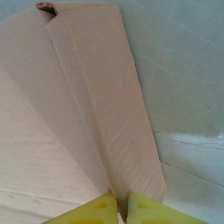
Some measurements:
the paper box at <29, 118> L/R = left
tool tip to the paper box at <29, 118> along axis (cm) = 1.7
